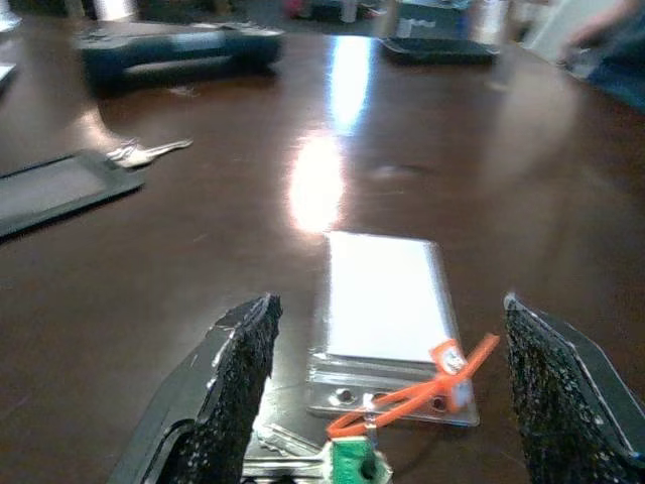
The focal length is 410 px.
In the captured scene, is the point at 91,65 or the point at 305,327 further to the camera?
the point at 91,65

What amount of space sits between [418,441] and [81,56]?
0.380 metres

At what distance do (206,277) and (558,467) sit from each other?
0.156 metres

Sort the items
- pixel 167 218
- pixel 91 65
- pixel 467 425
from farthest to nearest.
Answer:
pixel 91 65 > pixel 167 218 > pixel 467 425

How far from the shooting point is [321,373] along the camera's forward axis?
15.9cm

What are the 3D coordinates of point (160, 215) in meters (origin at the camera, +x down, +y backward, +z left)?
(-0.014, -0.228, 0.094)

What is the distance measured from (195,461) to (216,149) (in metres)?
0.256

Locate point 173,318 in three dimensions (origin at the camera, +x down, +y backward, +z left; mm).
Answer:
(33, -174, 66)

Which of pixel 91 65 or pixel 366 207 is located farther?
pixel 91 65

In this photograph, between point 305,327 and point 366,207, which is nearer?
point 305,327

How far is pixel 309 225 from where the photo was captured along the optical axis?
23.2 centimetres

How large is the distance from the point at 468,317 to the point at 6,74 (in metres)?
0.437

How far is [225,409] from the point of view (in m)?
0.076

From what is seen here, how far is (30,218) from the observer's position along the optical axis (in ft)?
0.695

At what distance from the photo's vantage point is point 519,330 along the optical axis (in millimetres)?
99

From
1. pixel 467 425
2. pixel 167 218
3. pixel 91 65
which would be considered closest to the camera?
pixel 467 425

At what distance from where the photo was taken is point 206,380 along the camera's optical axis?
7.5 centimetres

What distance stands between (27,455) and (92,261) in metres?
0.090

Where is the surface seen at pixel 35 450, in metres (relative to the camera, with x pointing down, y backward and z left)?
(0.068, -0.131, 0.095)

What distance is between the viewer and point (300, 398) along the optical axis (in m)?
0.150

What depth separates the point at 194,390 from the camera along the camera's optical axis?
0.073 metres

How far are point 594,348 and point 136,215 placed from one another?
219 millimetres

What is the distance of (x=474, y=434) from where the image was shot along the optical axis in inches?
5.71
